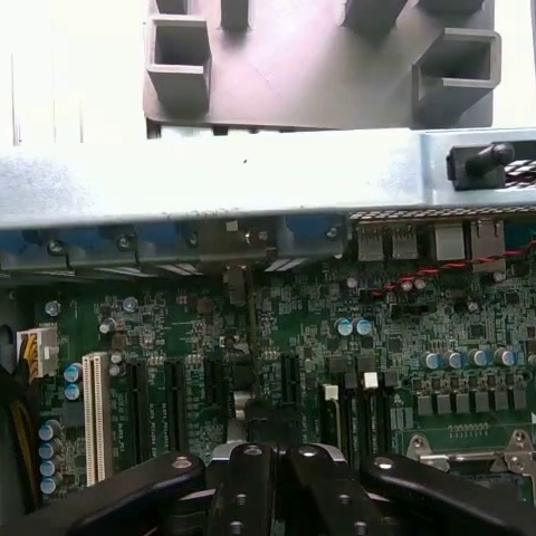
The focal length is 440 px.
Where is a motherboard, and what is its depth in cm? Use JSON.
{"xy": [354, 356], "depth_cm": 23.7}
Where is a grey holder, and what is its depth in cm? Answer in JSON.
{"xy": [459, 69], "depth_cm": 24.1}
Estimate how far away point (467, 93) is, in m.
0.229
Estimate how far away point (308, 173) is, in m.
0.090
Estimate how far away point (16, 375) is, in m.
0.185
